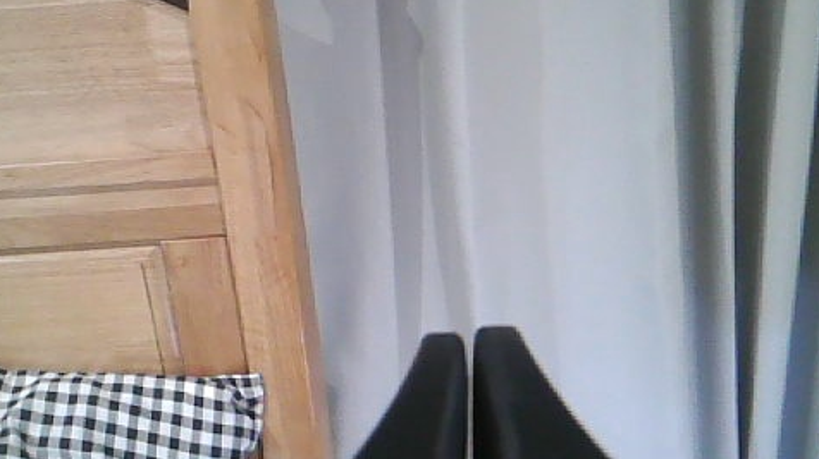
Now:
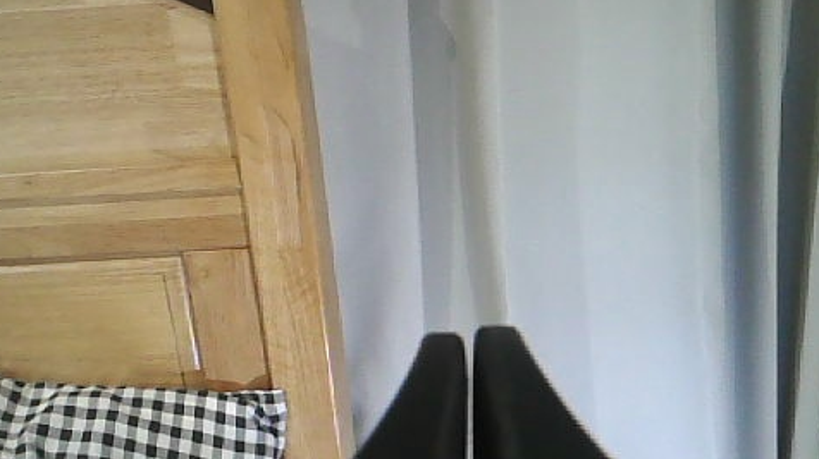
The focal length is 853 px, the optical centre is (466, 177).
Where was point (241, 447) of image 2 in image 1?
[219, 430]
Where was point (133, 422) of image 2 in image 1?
[114, 406]
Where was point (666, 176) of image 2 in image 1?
[626, 164]
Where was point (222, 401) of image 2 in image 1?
[201, 385]
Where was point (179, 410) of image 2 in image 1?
[159, 394]
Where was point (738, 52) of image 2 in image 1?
[694, 46]
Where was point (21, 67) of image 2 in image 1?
[1, 63]
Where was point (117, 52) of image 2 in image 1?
[95, 48]
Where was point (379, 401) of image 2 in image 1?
[355, 388]
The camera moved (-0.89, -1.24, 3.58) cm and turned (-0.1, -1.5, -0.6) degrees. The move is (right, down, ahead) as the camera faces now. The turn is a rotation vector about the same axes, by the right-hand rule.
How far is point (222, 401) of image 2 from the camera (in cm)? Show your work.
In image 1: (201, 385)
Lens distortion: small
With the camera's turn undone = (201, 385) rotated by (0.1, 1.5, 0.6) degrees = (223, 379)
Disparity in y = 379 - 401 = -22 px
Pixels from centre = 379 - 177 = 202 px
Depth = (focal length × move down - pixels from centre × move ahead) / disparity = (853 × (-1.24) - 202 × 3.58) / (-22) = (-1057.72 - 723.16) / (-22) = -1780.88 / (-22) = 80.9 cm
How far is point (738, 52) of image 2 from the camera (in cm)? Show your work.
In image 1: (694, 46)
Lens distortion: small
With the camera's turn undone = (694, 46) rotated by (0.1, 1.5, 0.6) degrees = (720, 46)
Disparity in x = 720 - 738 = -18 px
Pixels from centre = 720 - 466 = 254 px
Depth = (focal length × move right - pixels from centre × move ahead) / disparity = (853 × (-0.89) - 254 × 3.58) / (-18) = (-759.17 - 909.32) / (-18) = -1668.49 / (-18) = 92.7 cm
